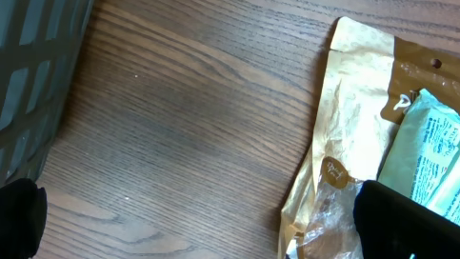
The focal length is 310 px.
How far from the tips of my gripper is the teal packet @ (442, 153) in centimetres? Number only. Answer: 19
How far from the tips of my gripper is the brown pouch @ (361, 153) in centimetres? Number only. Answer: 17
